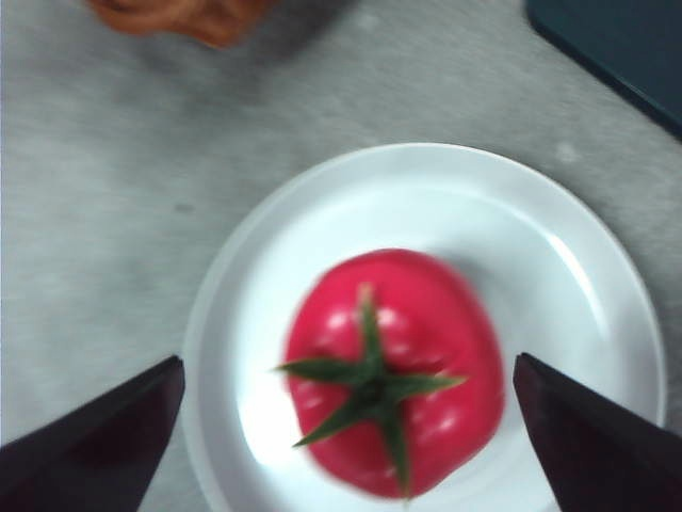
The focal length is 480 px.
Ignoring sideways offset, the tomato is ahead of the fingertips along the tool axis by 0.9 inches.
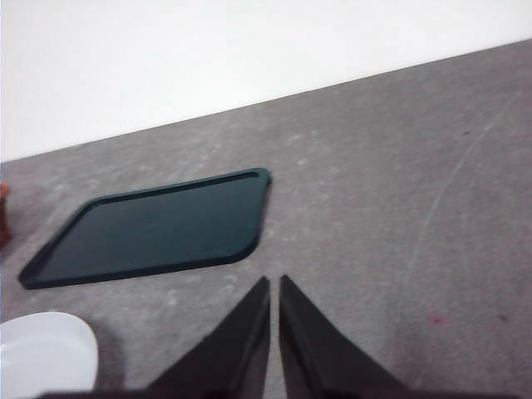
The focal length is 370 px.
Ignoring sideways offset, the plate located at x=48, y=349 is ahead of the fingertips along the tool axis by 5.2 inches.
